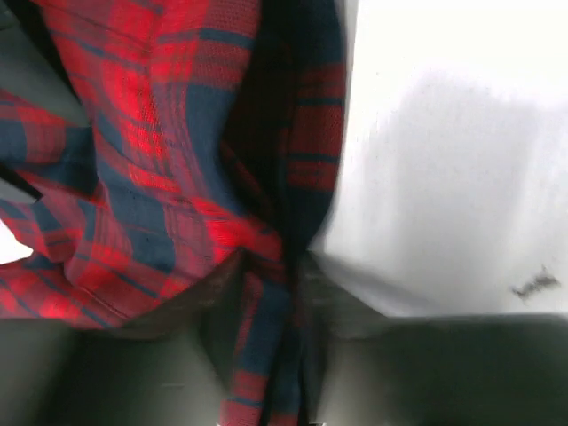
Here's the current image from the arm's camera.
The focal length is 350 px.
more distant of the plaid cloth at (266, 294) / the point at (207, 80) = plaid cloth at (266, 294)
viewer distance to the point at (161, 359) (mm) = 49
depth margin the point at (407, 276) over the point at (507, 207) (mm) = 27
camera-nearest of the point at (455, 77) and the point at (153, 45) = point at (455, 77)
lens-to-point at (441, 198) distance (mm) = 102
